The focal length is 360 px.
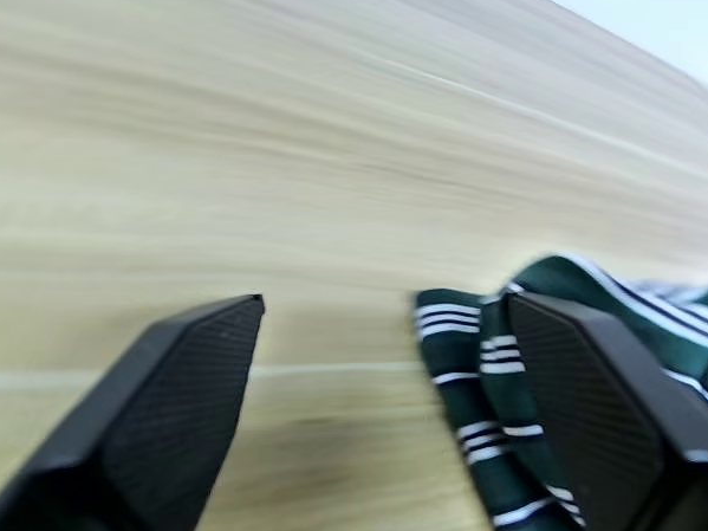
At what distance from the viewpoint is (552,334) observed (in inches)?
2.93

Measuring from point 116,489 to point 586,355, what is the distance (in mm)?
79

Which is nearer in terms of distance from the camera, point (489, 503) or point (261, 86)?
point (489, 503)

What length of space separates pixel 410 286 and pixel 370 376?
4.7 cm

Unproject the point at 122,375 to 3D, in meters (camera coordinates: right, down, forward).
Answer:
(-0.038, 0.018, 0.058)

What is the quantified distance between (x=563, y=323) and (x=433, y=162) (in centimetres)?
15.8

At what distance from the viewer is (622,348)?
6.1 cm

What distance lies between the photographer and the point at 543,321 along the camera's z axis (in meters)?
0.078

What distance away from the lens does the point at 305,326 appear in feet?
0.417

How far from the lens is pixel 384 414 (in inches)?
4.76

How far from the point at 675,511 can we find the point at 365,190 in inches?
6.17

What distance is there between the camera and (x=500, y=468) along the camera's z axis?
0.113 m

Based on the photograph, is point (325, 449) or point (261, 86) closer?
point (325, 449)

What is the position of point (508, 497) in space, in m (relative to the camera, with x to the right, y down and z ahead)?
(0.050, 0.075, 0.111)

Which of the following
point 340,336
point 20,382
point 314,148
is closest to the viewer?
point 20,382

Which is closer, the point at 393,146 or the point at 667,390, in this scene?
the point at 667,390

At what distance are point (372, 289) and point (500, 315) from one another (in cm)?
5.5

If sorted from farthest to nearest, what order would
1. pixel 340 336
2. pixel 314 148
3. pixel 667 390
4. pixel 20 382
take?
pixel 314 148 > pixel 340 336 > pixel 20 382 > pixel 667 390

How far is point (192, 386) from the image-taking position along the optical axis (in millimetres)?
67

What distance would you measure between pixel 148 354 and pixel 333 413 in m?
0.068

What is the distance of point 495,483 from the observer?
4.50 inches

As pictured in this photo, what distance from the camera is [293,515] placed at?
0.312ft

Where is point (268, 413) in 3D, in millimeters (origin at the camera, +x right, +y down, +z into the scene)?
(-26, 45, 107)
